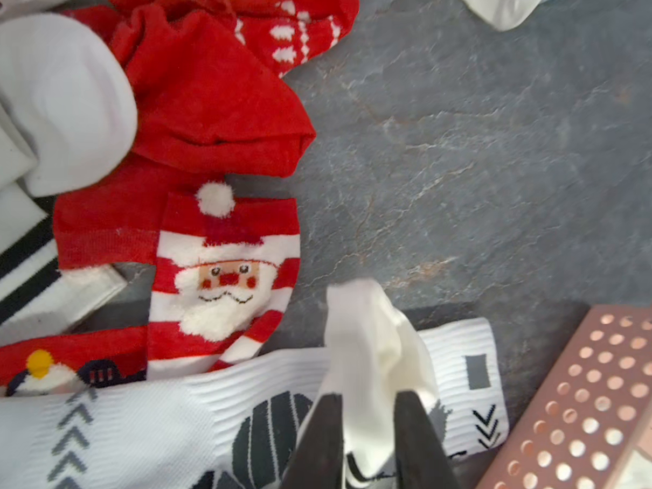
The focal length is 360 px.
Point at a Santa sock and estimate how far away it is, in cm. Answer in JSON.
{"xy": [229, 244], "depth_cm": 21.5}
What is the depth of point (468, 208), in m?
0.270
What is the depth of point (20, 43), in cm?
17.0
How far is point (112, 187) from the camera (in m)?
0.191
